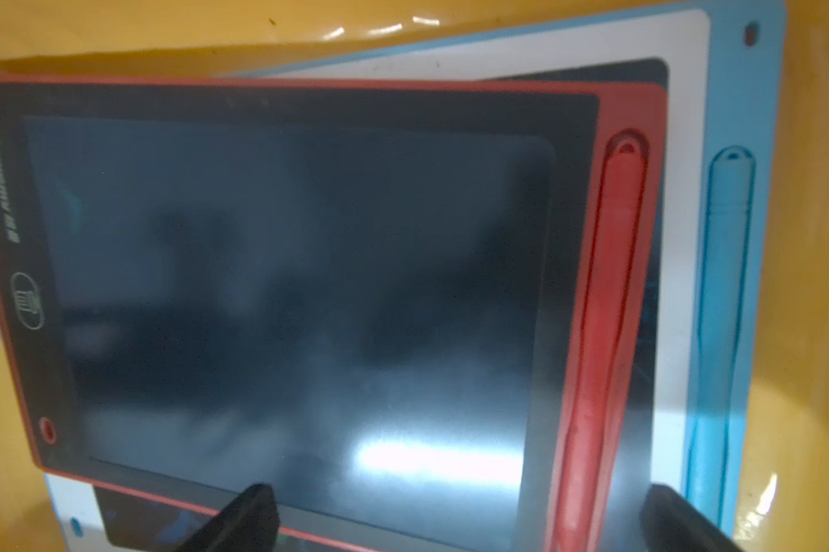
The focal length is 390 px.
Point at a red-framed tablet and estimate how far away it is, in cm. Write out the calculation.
Location: (316, 283)
Endpoints: (303, 537), (311, 81)
Apparent size = √((311 − 303)² + (537 − 81)²) = 456 px
True size ≈ 13.5 cm
Depth = focal length × true size ÷ apparent size = 390 × 13.5 ÷ 456 = 11.5 cm
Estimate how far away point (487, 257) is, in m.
0.10
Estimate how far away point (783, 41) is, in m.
0.10
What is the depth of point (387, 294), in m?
0.11
